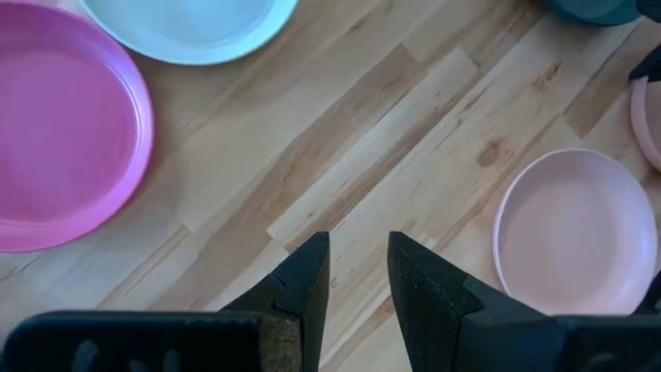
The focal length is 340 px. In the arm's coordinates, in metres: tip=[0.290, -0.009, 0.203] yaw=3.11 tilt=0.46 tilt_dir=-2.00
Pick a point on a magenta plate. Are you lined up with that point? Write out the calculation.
Magenta plate: pixel (76, 125)
Spot straight below the gripper: (301, 225)
Gap right in the picture ≈ -0.194 m
Gap up in the picture ≈ 0.086 m
Picture right, in the arm's axes = (cos(yaw), sin(yaw)) = (cos(3.11), sin(3.11)) = (-1.000, 0.032)
Picture up, in the arm's axes = (-sin(yaw), cos(yaw)) = (-0.032, -1.000)
Move = gap right × picture right + gap up × picture up = -0.194 × (-1.000, 0.032) + 0.086 × (-0.032, -1.000) = (0.191, -0.092) m
New position = tip + move = (0.290, -0.009) + (0.191, -0.092) = (0.481, -0.101) m
Distance to move = √(0.191² + (-0.092)²) = 0.212 m
Lined up (within 0.02 m)? 0.212 ≥ 0.02, so no
